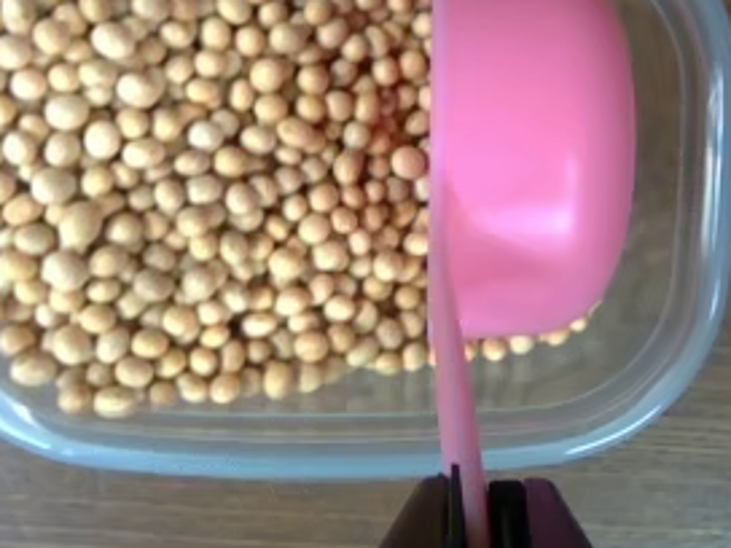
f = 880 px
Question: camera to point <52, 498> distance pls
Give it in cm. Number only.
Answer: 25.8

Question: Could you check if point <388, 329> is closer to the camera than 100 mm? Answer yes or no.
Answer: no

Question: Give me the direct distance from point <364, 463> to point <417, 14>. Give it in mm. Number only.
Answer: 97

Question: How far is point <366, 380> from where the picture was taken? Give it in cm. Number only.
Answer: 19.9

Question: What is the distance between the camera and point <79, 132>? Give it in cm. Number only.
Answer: 17.6

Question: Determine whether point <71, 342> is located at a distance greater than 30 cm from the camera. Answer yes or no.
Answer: no

